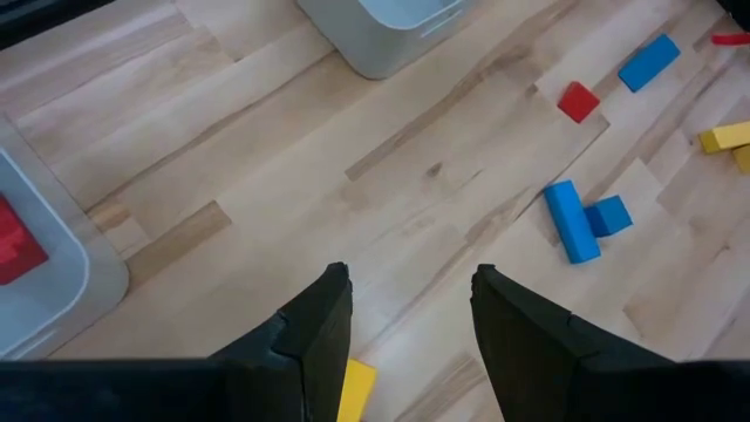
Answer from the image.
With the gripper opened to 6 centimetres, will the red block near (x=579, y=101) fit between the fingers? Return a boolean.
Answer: True
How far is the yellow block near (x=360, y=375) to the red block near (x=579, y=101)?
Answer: It comes to 34.5 centimetres.
